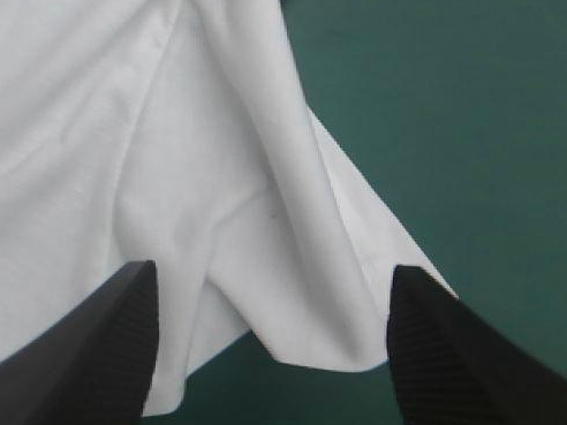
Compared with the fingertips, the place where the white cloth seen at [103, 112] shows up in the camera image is higher.
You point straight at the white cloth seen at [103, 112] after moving 71 millimetres to the left and 5 millimetres up.
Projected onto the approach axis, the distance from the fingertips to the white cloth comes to 128 millimetres.
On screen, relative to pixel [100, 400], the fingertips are higher.
